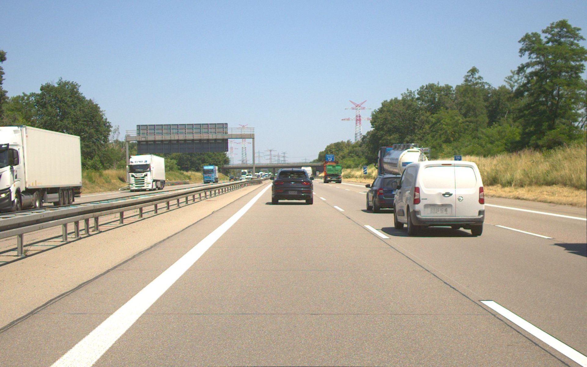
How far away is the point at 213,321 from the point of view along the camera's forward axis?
10676 millimetres

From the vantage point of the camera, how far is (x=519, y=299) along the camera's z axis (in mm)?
12692

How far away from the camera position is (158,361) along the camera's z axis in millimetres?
8499

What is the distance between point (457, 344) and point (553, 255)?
10.5 meters

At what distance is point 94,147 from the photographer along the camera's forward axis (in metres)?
62.6

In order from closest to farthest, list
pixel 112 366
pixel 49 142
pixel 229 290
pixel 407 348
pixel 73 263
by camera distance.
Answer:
1. pixel 112 366
2. pixel 407 348
3. pixel 229 290
4. pixel 73 263
5. pixel 49 142

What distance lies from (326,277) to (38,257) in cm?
599

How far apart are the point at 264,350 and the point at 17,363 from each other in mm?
2046

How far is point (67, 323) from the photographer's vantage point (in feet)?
34.6

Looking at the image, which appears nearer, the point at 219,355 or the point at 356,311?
the point at 219,355

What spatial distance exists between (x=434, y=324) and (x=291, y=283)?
4064 mm

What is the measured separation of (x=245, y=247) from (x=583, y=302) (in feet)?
30.9

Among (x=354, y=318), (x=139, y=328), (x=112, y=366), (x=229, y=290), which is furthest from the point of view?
(x=229, y=290)

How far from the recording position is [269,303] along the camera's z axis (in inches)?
480

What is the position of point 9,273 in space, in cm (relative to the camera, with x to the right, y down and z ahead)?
(-418, 138, 1551)

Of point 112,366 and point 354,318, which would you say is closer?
point 112,366

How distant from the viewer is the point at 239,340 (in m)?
9.50

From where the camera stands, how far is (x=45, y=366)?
8.17 m

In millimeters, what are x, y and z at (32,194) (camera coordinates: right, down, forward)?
(-11630, 667, 46990)

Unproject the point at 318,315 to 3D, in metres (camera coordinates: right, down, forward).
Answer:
(0.28, 1.44, 11.19)

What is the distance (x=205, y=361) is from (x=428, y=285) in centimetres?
623

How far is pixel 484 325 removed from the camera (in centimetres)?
1051

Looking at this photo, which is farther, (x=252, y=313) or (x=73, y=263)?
(x=73, y=263)
